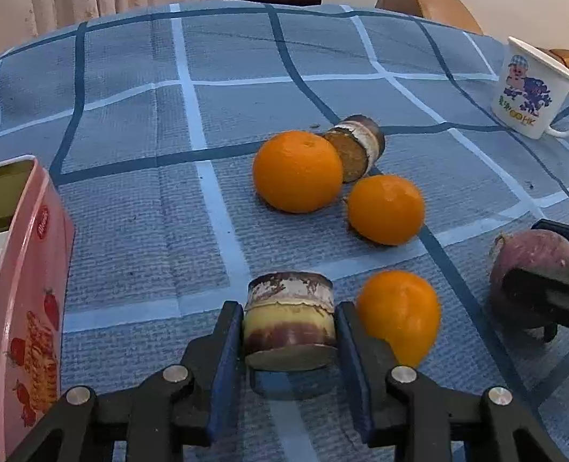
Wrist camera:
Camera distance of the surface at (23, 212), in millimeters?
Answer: Around 103 mm.
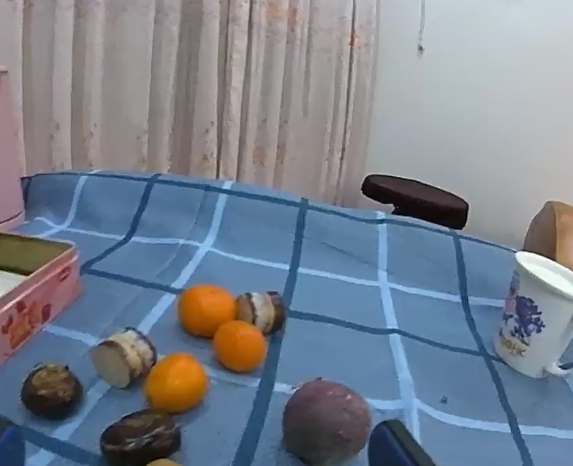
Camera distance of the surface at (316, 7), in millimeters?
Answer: Around 2016 mm.
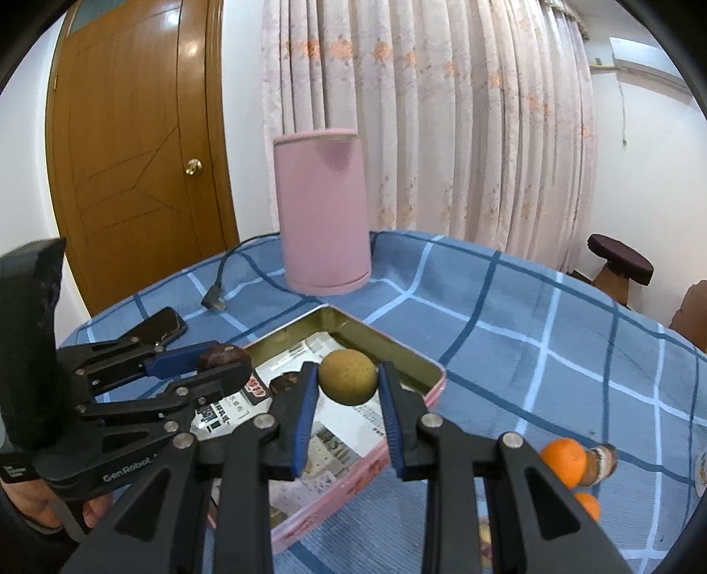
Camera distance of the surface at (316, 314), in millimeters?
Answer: Around 281 mm.
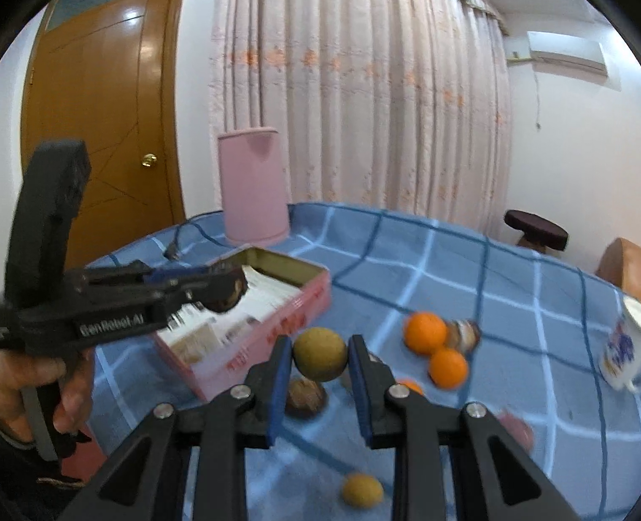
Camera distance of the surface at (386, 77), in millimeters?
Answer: Around 1130 mm.
